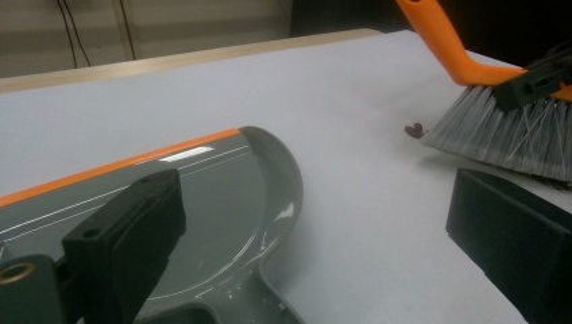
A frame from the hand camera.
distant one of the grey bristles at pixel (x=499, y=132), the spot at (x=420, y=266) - The grey bristles at pixel (x=499, y=132).
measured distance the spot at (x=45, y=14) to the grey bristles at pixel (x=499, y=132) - 139.0 cm.
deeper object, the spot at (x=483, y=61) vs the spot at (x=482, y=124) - The spot at (x=483, y=61).
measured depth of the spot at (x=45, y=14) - 103.0 cm.
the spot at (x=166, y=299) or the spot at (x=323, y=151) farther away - The spot at (x=323, y=151).
